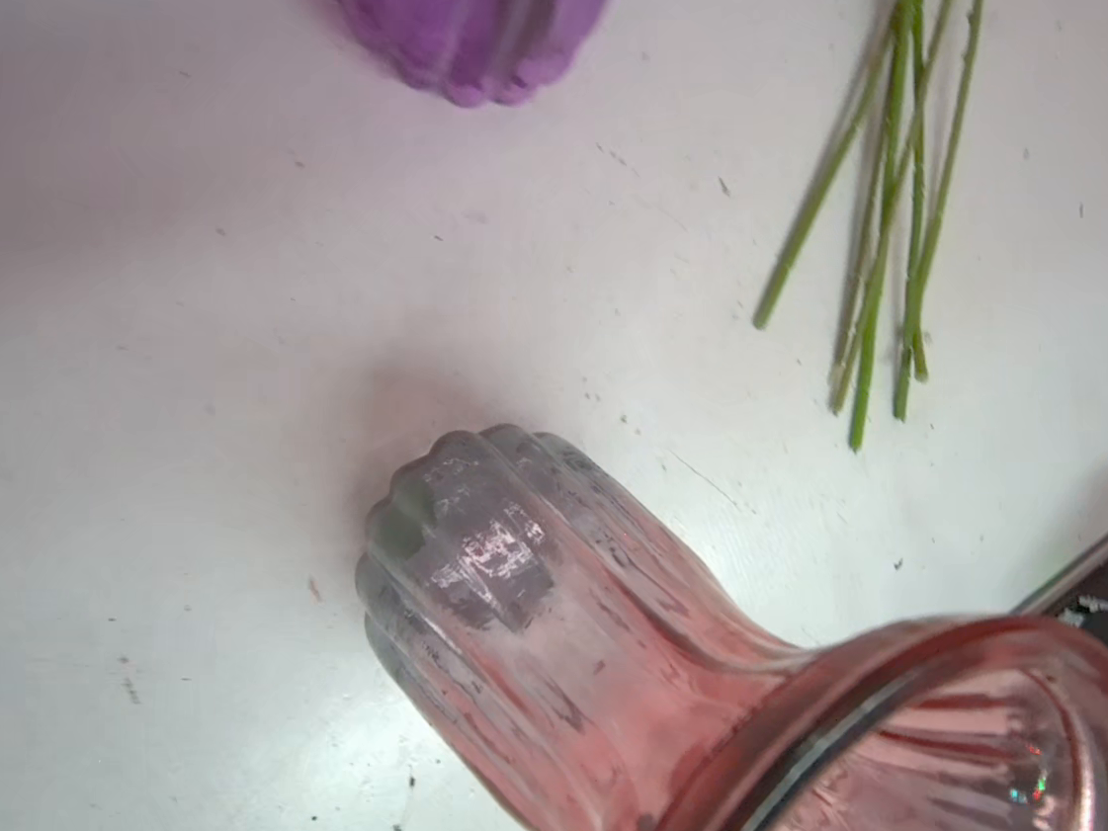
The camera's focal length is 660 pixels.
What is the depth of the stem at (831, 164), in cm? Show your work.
Real span ≈ 15.3 cm
Edges: (756, 328), (886, 46)
Apparent span = √((886 - 756)² + (328 - 46)²) = 311 px
Distance from the camera = focal length · real span / apparent span = 660 · 15.3 / 311 = 32.5 cm
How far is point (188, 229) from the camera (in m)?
0.229
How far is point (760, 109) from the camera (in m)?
0.315
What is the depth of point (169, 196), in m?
0.226
